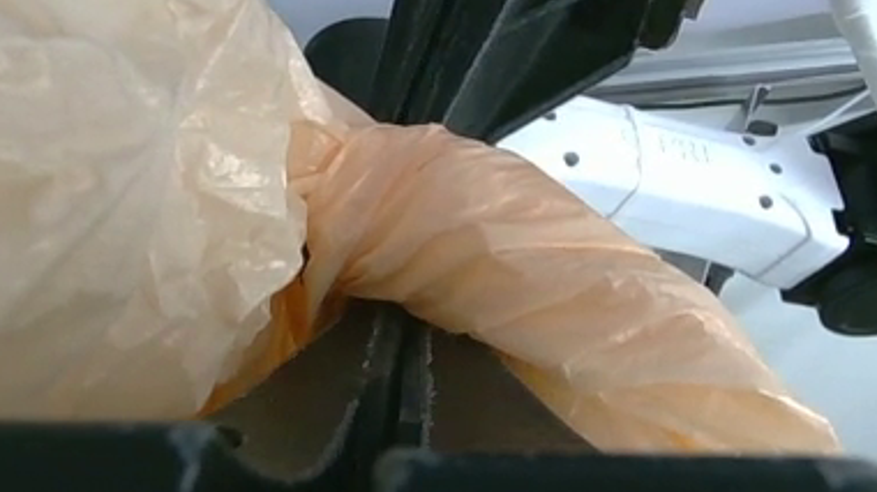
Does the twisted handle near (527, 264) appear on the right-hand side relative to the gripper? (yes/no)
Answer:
yes
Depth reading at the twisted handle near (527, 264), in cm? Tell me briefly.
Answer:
Somewhere near 11.0 cm.
